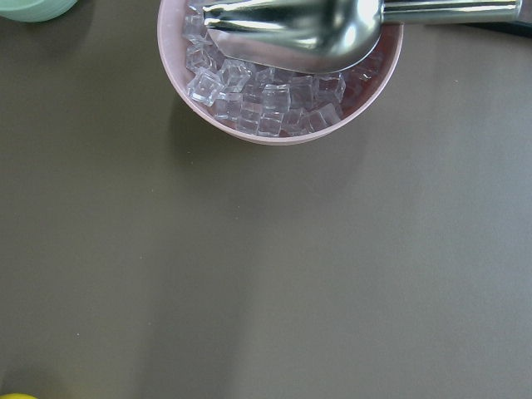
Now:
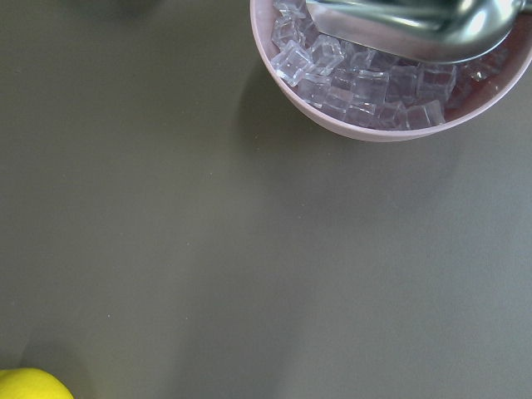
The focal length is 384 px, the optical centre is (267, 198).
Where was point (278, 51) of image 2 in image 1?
[193, 76]
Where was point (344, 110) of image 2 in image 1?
[256, 122]
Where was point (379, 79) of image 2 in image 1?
[281, 91]
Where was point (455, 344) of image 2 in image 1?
[382, 304]
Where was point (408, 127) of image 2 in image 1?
[312, 129]
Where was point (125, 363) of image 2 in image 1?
[100, 373]
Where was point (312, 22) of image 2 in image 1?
[218, 48]
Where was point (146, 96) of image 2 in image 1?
[82, 129]
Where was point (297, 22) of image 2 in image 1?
[206, 48]
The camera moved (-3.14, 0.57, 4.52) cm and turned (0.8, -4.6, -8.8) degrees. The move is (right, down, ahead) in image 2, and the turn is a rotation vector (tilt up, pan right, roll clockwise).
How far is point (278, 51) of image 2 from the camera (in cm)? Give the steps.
In image 1: (193, 76)
Lens distortion: small
Corrected for the turn = (193, 76) rotated by (-0.8, 4.6, 8.8) degrees = (243, 76)
Parallax in x = 243 - 278 = -35 px
Pixels from centre = 243 - 267 = -24 px
Depth = (focal length * move right - pixels from centre * move ahead) / parallax = (384 * (-3.14) - (-24) * 4.52) / (-35) = (-1205.76 - (-108.48)) / (-35) = -1097.28 / (-35) = 31.4 cm
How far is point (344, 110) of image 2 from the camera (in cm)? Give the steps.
In image 1: (256, 122)
Lens distortion: small
Corrected for the turn = (256, 122) rotated by (-0.8, 4.6, 8.8) degrees = (298, 129)
Parallax in x = 298 - 344 = -46 px
Pixels from centre = 298 - 267 = 31 px
Depth = (focal length * move right - pixels from centre * move ahead) / parallax = (384 * (-3.14) - 31 * 4.52) / (-46) = (-1205.76 - 140.12) / (-46) = -1345.88 / (-46) = 29.3 cm
